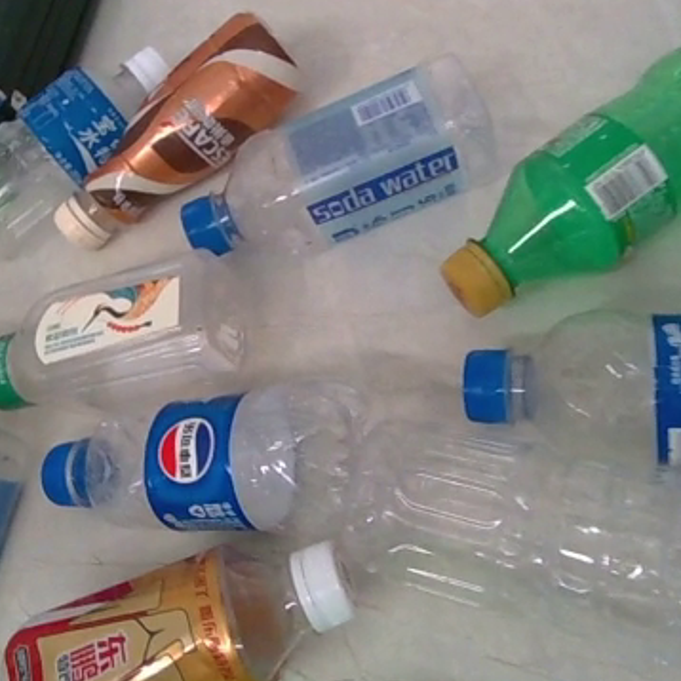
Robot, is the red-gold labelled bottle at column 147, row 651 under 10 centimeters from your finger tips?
No.
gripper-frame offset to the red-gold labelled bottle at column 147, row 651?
Left: 6.3 centimeters / down: 16.1 centimeters / forward: 11.0 centimeters.
